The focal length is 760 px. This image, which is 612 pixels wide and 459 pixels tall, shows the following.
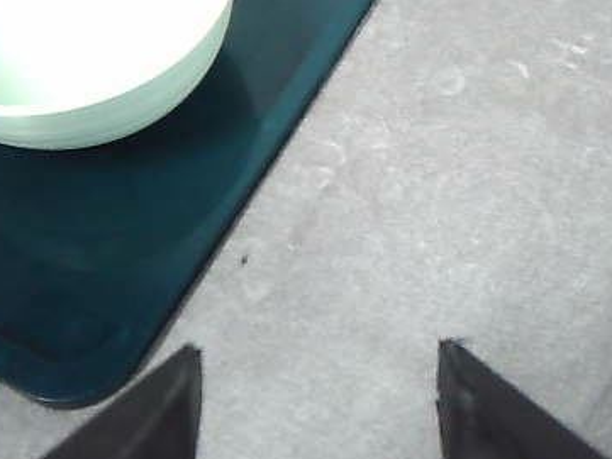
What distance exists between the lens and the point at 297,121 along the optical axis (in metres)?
0.310

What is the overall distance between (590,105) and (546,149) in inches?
1.19

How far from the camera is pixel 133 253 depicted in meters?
0.282

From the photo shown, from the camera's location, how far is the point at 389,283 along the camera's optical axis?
0.913 feet

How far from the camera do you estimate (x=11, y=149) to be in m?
0.305

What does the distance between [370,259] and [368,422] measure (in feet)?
0.192

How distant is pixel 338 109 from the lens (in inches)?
12.39

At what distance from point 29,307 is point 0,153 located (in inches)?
2.74

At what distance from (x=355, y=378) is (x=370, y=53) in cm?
14.3

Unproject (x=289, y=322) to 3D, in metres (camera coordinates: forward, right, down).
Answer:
(0.272, -0.006, 0.033)

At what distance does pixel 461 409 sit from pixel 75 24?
0.269 m

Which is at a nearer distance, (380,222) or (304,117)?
(380,222)

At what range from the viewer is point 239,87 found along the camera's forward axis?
0.317 metres

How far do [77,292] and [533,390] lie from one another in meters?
0.161

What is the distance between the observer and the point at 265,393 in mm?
261

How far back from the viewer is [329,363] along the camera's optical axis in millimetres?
265

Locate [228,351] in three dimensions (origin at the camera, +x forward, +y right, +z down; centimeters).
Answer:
(26.8, -2.7, 4.2)

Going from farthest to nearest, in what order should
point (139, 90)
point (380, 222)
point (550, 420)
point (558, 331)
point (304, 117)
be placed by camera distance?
1. point (304, 117)
2. point (380, 222)
3. point (558, 331)
4. point (139, 90)
5. point (550, 420)

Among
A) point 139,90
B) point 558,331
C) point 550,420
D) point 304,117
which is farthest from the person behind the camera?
point 304,117

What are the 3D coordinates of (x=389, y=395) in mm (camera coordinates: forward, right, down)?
(260, 28, 55)

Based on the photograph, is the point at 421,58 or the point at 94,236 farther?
the point at 421,58

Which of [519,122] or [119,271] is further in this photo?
[519,122]

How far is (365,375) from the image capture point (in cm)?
26.3
